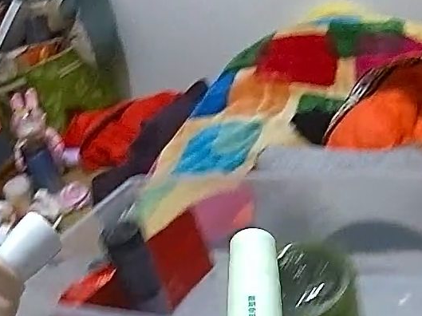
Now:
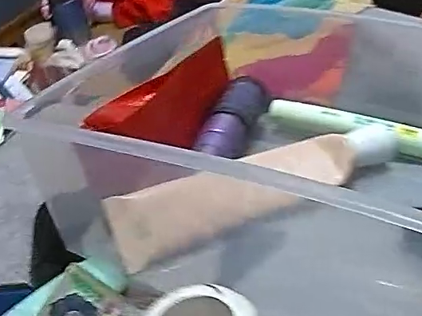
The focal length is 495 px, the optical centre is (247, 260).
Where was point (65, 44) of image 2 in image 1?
[41, 194]
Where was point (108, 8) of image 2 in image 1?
[76, 154]
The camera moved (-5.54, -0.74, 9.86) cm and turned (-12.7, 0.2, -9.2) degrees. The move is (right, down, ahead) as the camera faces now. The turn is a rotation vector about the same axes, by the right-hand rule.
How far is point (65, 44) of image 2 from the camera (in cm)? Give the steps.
Same point in image 1: (41, 194)
Lens distortion: too large to triangulate
Estimated depth ≈ 97.4 cm
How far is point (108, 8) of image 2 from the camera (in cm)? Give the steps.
Same point in image 1: (76, 154)
Lens distortion: too large to triangulate
Estimated depth ≈ 109.0 cm
